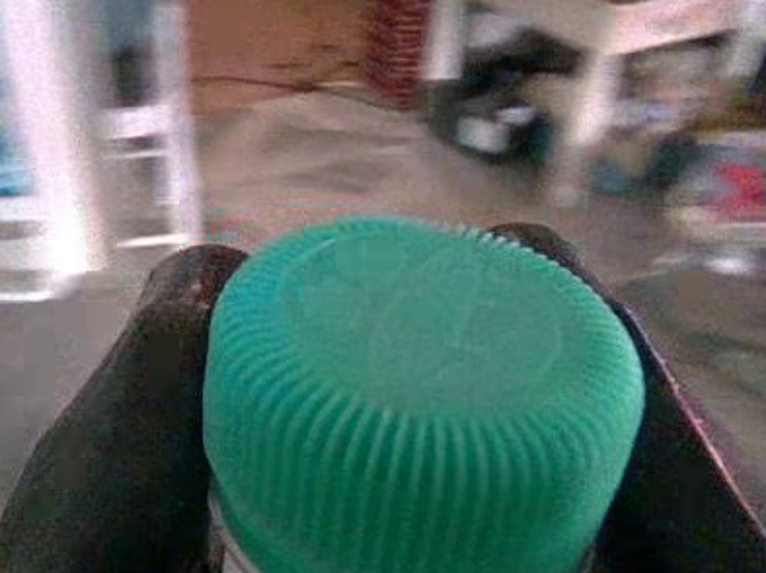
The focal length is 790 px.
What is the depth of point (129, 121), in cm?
97.7
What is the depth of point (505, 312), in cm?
6.4
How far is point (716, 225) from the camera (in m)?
1.102
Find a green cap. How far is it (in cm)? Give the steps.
Location: (423, 390)
Endpoints: (206, 398), (623, 466)
Size in the image = √((623 - 206)² + (466 - 398)²) = 423 px
Physical size ≈ 3.2 cm
Depth = focal length × physical size / size in the image = 790 × 3.2 / 423 = 6.0 cm
